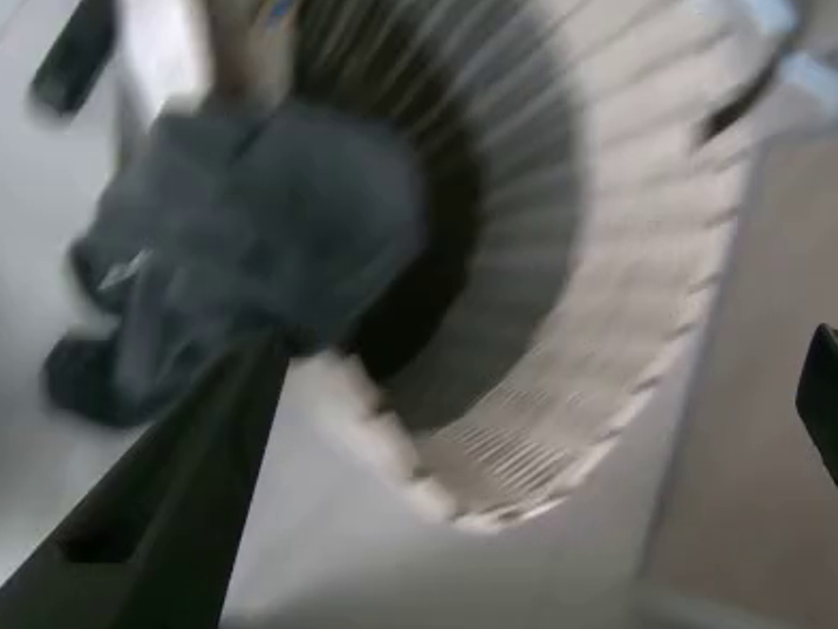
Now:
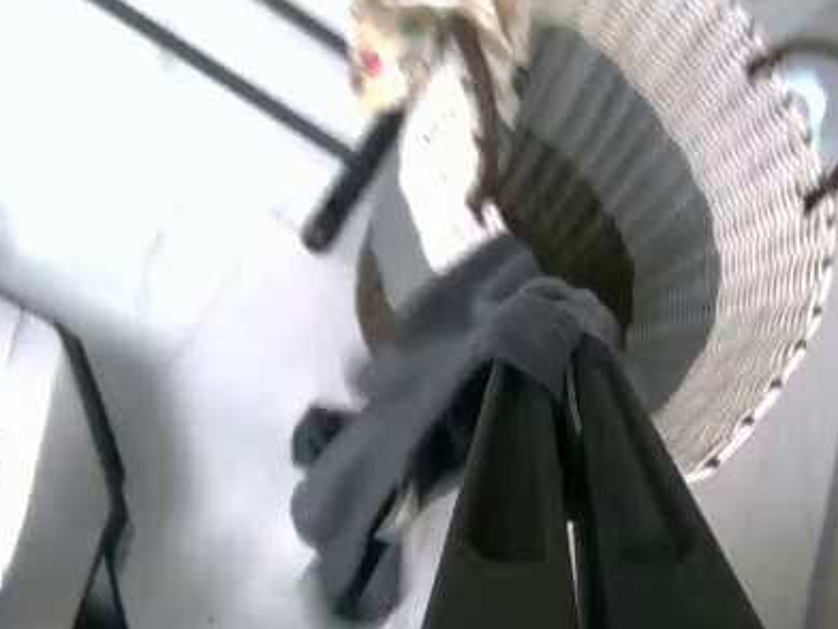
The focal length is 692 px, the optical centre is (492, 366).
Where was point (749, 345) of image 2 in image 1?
[618, 312]
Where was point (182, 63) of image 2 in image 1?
out of view
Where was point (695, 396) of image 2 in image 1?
[548, 369]
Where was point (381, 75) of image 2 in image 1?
out of view
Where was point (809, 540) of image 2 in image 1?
[658, 449]
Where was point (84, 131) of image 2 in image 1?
out of view
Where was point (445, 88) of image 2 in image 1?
out of view
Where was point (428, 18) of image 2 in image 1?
out of view
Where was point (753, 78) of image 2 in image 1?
out of view
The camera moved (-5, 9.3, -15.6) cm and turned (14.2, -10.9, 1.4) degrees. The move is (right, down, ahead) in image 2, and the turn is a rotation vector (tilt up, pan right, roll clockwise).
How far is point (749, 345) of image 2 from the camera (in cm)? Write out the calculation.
In image 1: (618, 312)
Lens distortion: small
Corrected for the turn = (618, 312) rotated by (-14.2, 10.9, -1.4) degrees = (764, 482)
Parallax in y = 482 - 345 = 137 px
Pixels from centre = 482 - 366 = 116 px
Depth = (focal length * move down - pixels from centre * move ahead) / parallax = (692 * 9.3 - 116 * (-15.6)) / 137 = (6435.6 - (-1809.6)) / 137 = 8245.2 / 137 = 60.2 cm
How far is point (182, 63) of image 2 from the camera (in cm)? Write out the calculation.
In image 1: out of view, so can't triangulate
Depth by eye ≈ 87.5 cm
